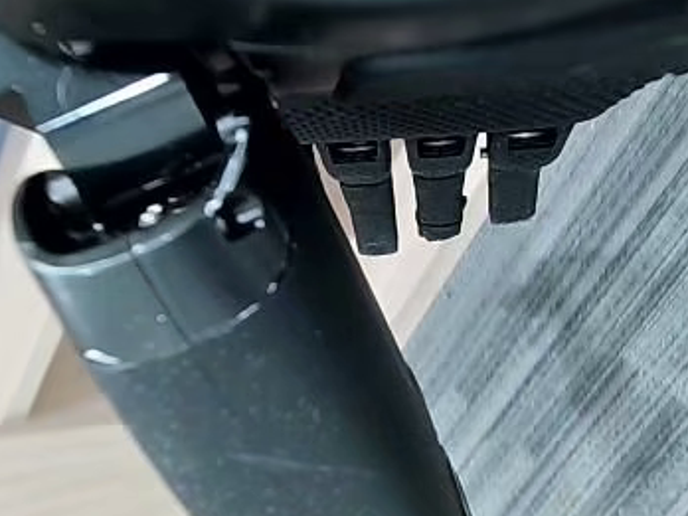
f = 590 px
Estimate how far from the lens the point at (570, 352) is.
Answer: ~0.663 m.
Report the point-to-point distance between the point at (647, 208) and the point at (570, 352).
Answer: ~0.178 m.
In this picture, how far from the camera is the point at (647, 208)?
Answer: ~0.630 m.
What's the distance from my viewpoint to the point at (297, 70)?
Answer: ~0.062 m.
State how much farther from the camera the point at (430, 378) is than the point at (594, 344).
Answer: ~0.111 m.
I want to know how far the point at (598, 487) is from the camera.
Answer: ~0.632 m.
